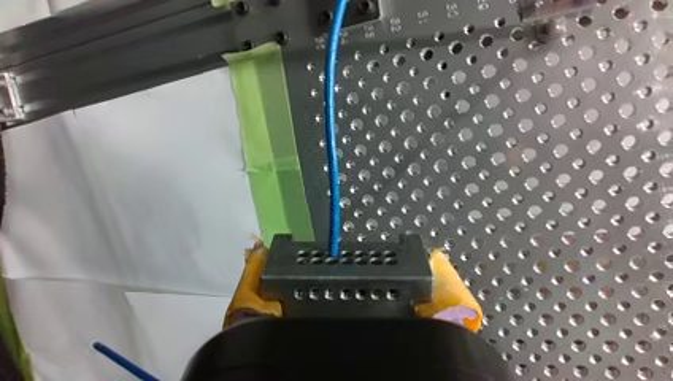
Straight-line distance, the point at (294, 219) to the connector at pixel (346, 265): eleven inches.
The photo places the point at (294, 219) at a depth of sixteen inches.
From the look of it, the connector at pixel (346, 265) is five inches from the camera.
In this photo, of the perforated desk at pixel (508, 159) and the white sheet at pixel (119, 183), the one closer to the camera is the perforated desk.
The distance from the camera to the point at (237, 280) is eighteen inches.
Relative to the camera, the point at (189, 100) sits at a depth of seventeen inches.
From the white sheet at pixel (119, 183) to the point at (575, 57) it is sixteen inches.
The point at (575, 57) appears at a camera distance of twelve inches.
